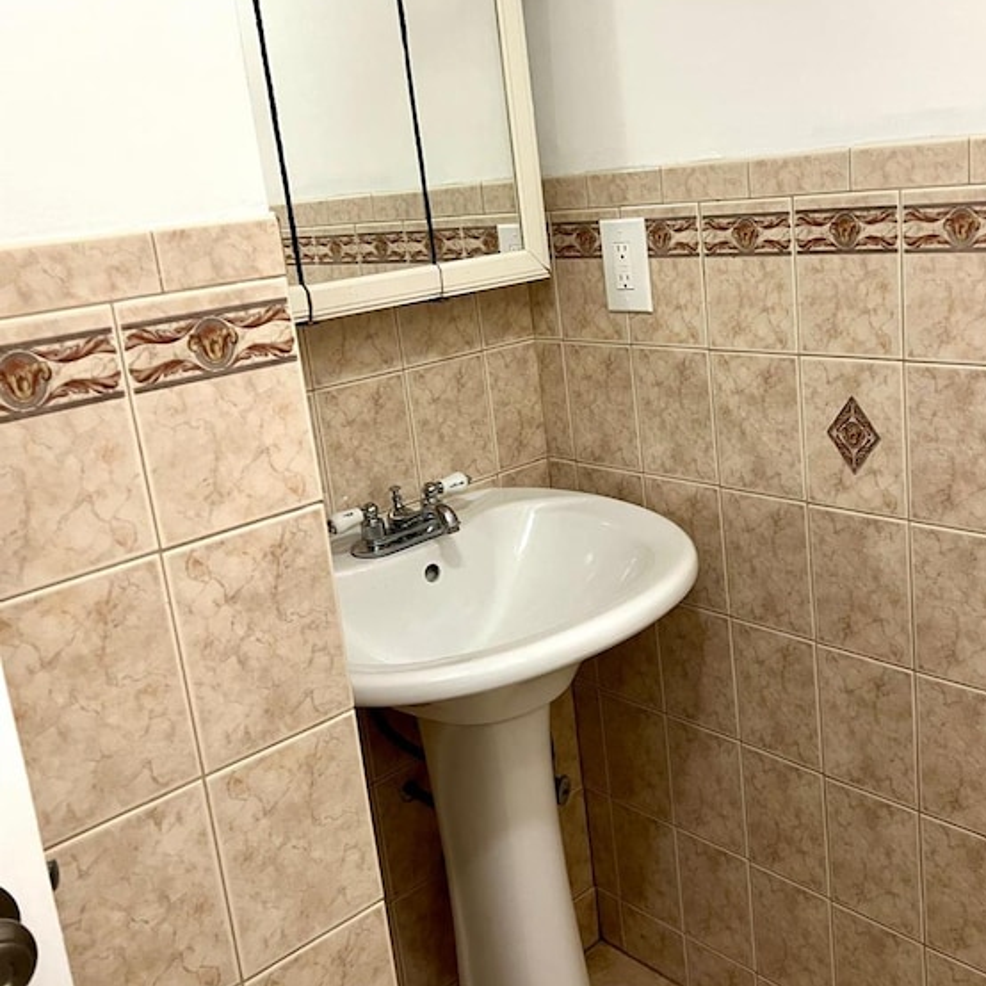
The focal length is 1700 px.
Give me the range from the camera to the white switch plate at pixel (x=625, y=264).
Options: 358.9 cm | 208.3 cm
208.3 cm
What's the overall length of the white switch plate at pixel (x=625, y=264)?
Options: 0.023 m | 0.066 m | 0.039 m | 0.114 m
0.114 m
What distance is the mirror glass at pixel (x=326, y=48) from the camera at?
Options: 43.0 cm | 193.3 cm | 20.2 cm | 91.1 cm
193.3 cm
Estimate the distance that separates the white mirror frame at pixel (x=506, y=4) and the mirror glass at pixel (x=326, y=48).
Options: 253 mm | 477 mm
253 mm
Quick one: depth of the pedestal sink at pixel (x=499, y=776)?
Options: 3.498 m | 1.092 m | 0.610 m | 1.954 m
1.954 m
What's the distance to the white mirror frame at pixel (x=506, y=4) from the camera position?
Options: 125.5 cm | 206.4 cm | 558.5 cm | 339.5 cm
206.4 cm
